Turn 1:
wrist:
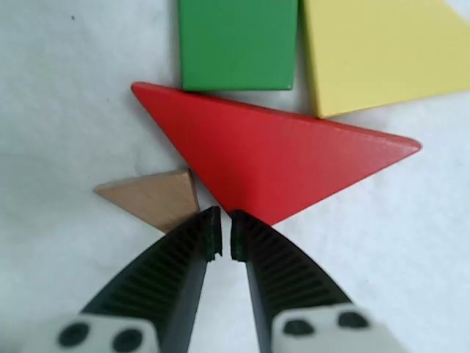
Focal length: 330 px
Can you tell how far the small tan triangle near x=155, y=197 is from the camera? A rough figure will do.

120 mm.

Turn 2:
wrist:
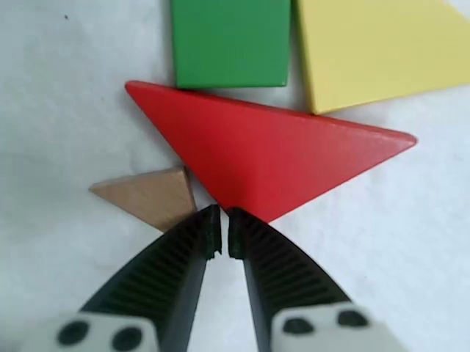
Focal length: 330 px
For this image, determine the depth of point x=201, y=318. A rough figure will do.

144 mm.

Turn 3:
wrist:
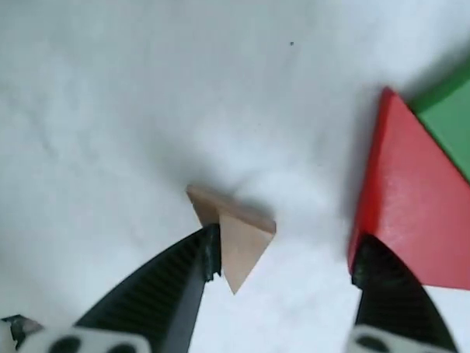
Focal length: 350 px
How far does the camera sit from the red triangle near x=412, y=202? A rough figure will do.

112 mm.

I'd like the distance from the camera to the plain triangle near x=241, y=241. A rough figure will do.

125 mm.

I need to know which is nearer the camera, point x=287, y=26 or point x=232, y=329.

Point x=287, y=26.

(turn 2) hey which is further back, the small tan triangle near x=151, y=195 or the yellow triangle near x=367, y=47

The small tan triangle.

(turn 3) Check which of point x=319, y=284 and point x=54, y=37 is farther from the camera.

Point x=319, y=284.

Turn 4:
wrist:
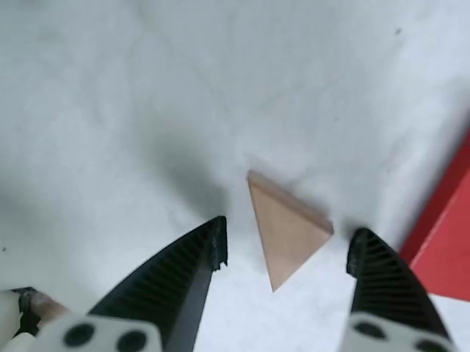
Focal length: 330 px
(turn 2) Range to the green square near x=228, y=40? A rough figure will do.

95 mm.

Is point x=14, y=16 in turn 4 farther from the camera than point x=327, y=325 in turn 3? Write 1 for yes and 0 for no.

0

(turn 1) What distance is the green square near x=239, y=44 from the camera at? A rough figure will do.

95 mm.

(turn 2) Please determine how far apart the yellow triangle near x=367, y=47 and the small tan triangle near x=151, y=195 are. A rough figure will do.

84 mm.

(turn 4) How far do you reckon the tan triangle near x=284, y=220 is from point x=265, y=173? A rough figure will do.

19 mm.

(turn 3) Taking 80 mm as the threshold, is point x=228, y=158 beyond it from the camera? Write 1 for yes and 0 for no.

1

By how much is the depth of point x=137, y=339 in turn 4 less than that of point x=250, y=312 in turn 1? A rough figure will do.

70 mm.

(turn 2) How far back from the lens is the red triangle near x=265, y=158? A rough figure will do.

109 mm.

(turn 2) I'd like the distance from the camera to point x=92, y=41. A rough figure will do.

107 mm.

